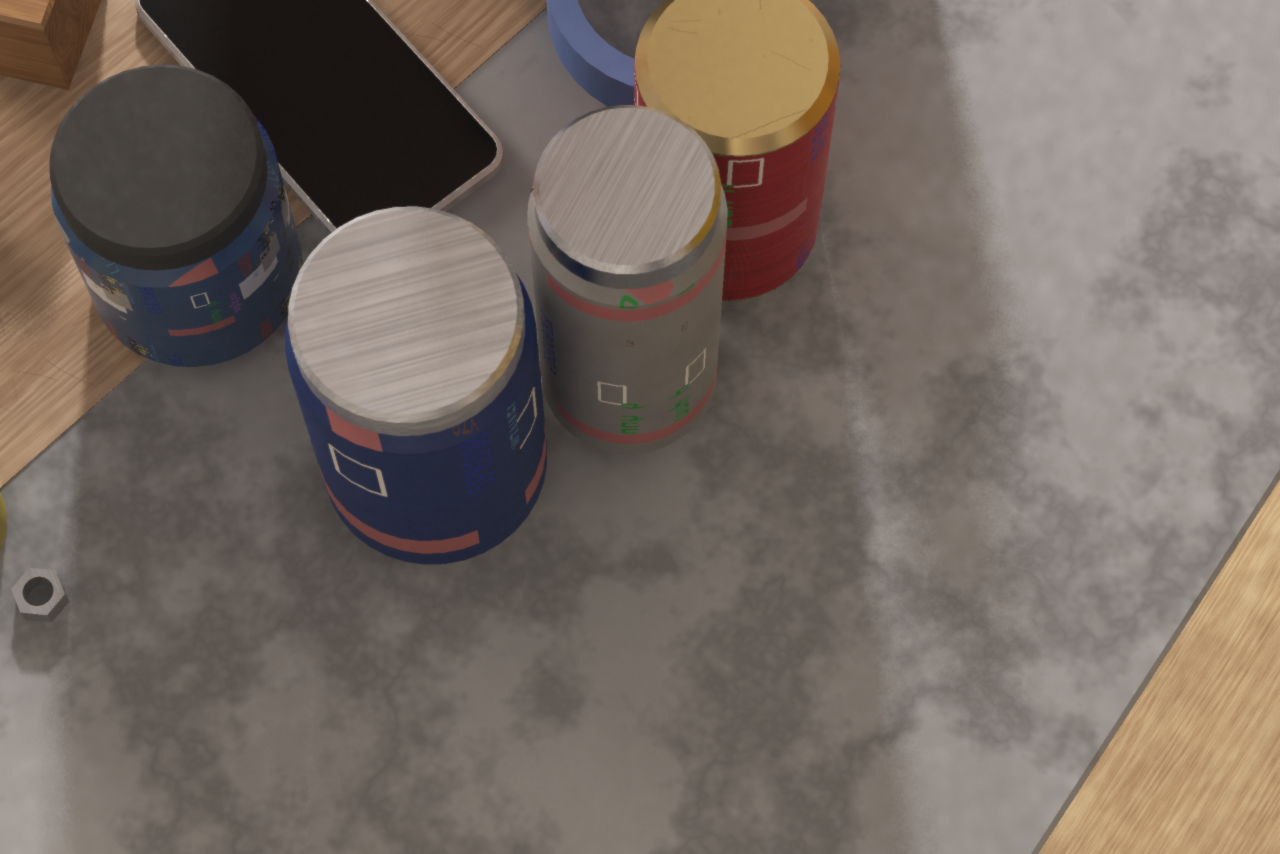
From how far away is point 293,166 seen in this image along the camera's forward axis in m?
0.983

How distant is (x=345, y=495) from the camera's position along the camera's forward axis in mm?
895

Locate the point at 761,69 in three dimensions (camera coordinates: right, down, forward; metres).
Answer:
(0.039, -0.114, 0.870)

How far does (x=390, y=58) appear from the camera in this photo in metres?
0.999

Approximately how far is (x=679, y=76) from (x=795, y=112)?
0.128 ft

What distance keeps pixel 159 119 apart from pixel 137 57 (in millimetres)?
124

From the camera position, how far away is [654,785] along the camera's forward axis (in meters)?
0.910

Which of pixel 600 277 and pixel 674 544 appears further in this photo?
pixel 674 544

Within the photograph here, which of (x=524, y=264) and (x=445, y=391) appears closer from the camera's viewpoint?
(x=445, y=391)

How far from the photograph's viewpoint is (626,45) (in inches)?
39.80

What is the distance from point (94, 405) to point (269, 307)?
0.074 metres

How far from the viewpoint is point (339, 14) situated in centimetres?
100.6

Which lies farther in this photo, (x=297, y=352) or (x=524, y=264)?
(x=524, y=264)

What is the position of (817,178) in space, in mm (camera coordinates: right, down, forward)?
(59, -83, 913)

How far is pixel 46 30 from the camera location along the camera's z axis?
0.963 metres

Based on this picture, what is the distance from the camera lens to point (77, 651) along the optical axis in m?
0.927
